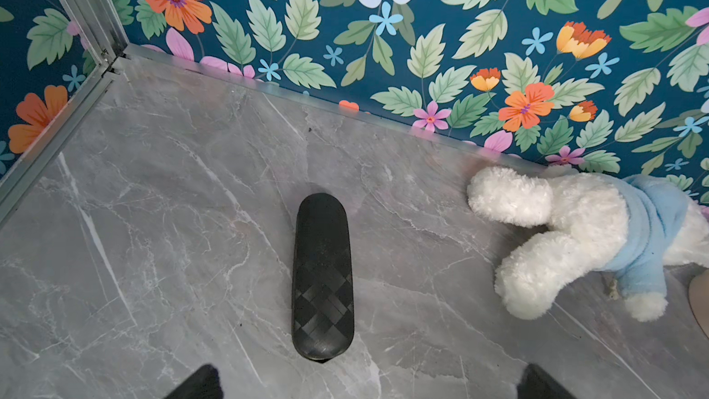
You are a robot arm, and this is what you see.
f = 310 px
[request] What lateral direction in this image must the black oblong case near 321,262 travel to become aligned with the gripper?
[reply] right
[request] Would the fingertips stop short of the black oblong case near 321,262 with the gripper advancing 8.5 centimeters?
[reply] Yep.
[request] left or right: which way does the plush toy go to reach the black oblong case near 321,262?
[reply] left
